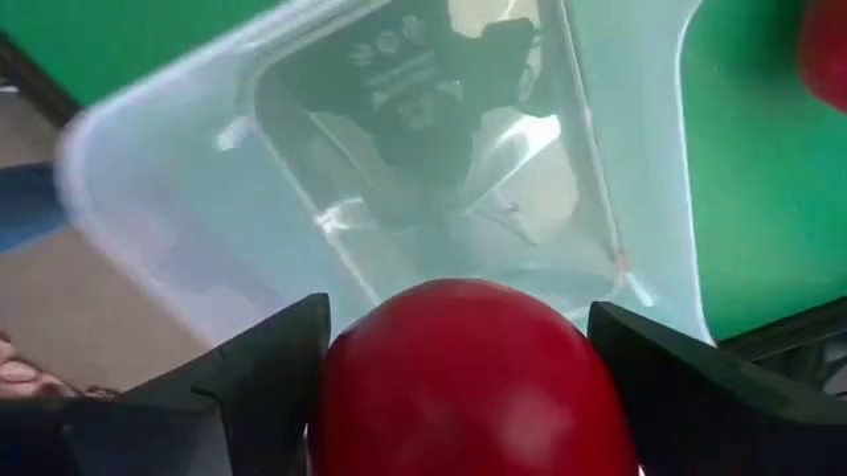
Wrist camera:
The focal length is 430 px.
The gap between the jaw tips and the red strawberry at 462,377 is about 1.6 inches.
